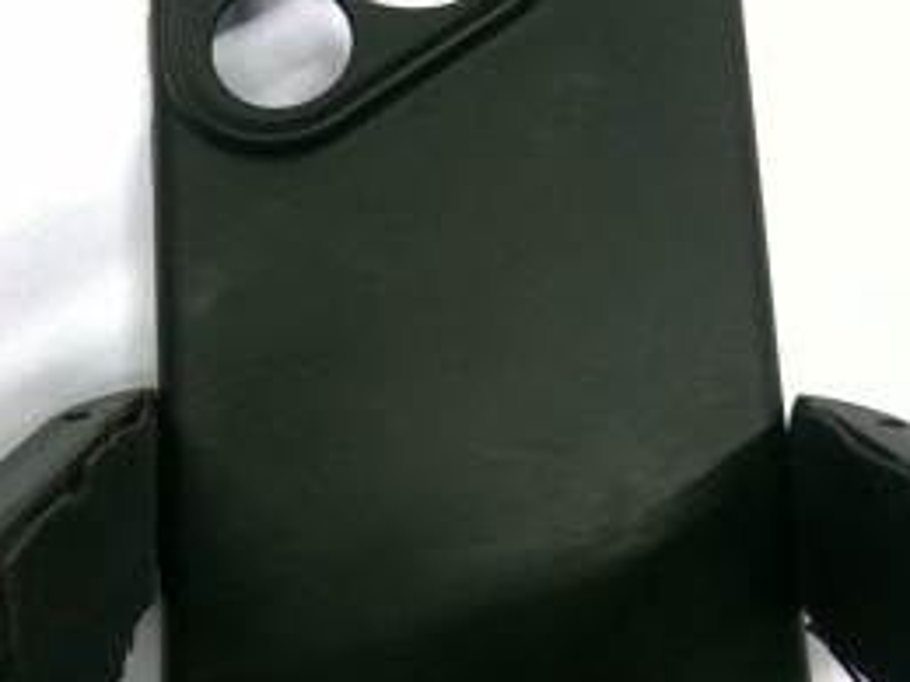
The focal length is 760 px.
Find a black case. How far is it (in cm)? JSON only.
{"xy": [477, 557], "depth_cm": 9.6}
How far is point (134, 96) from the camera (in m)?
0.107
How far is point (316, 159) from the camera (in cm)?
10.3
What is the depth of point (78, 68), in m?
0.119
